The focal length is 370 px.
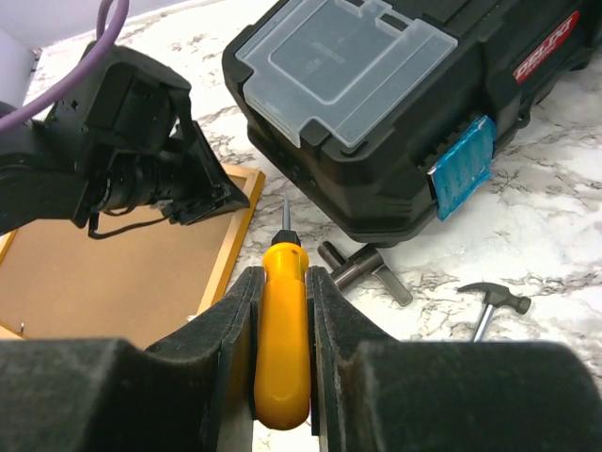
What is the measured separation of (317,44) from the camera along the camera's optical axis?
280 millimetres

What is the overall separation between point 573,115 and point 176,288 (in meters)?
0.514

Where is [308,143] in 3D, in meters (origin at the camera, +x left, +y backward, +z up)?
(-0.004, -0.254, 0.058)

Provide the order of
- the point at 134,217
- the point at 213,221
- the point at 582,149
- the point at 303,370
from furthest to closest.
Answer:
the point at 134,217 → the point at 213,221 → the point at 582,149 → the point at 303,370

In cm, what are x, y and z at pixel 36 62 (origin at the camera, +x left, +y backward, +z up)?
(60.1, -82.0, 37.1)

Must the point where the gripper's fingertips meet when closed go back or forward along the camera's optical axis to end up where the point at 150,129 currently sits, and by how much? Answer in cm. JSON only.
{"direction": "forward", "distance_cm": 12.2}

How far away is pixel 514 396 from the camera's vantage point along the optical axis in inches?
1.21

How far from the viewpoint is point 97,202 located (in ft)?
0.926

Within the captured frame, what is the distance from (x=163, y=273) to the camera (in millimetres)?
497

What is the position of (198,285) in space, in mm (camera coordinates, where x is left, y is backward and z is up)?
(136, -475, -74)

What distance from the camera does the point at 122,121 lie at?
25.6cm

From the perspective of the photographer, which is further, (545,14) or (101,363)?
(545,14)

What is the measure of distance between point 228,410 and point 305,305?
0.047 m

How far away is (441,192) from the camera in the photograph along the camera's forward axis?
0.302m

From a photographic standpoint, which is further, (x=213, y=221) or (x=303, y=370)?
(x=213, y=221)

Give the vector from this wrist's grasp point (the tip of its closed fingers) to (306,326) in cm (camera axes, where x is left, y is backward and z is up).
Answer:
(-0.7, 3.9, -1.0)

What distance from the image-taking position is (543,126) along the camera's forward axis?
16.15 inches

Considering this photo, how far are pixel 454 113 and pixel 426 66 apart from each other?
4.8 centimetres

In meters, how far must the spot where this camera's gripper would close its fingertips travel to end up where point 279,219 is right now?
0.332

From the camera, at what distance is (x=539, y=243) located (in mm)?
376

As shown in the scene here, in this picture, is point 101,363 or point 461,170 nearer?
point 101,363

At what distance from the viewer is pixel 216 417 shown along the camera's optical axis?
6.7 cm

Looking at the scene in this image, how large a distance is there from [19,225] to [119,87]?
4.52 inches

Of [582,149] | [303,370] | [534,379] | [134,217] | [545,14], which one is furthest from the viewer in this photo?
[134,217]

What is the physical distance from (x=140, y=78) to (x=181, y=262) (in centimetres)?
29.2

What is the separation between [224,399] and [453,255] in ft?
1.222

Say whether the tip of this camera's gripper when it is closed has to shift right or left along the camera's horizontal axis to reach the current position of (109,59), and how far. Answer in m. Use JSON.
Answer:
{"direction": "left", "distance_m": 0.118}
